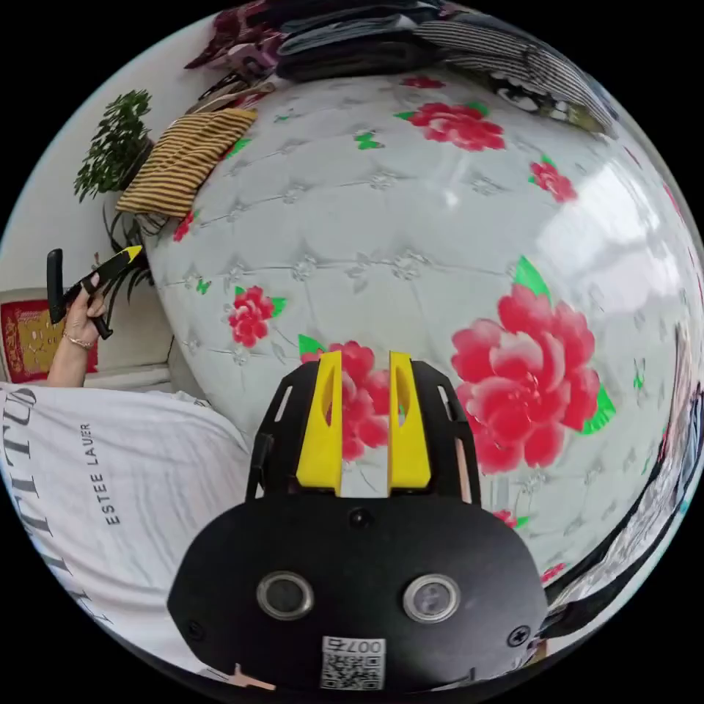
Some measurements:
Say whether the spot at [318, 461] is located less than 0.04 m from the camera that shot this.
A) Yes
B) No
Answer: B)
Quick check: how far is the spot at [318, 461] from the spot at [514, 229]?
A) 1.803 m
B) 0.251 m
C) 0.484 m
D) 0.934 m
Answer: B)
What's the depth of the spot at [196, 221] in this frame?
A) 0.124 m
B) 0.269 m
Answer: B)
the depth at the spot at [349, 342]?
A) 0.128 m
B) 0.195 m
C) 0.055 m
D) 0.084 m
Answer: B)
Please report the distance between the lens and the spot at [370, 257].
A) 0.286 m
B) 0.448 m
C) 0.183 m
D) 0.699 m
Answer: C)
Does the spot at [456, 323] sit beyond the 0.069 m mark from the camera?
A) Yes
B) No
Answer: A)
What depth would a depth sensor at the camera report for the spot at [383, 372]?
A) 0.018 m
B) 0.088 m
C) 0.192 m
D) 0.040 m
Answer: C)
